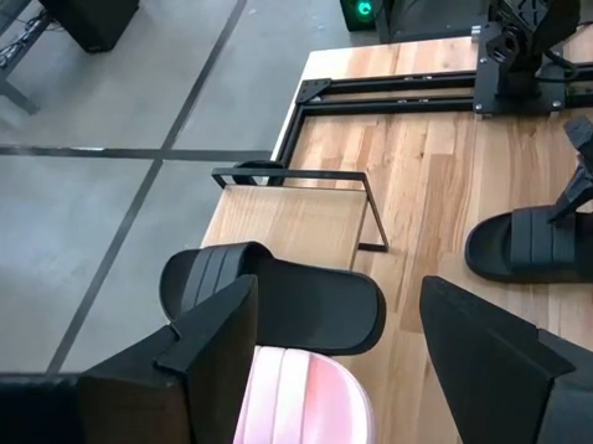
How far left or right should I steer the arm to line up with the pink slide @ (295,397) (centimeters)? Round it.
2 cm left.
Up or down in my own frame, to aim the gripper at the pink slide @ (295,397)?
Down.
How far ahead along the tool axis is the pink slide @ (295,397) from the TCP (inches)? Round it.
6 in.
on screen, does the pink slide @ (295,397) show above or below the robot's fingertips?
Below.
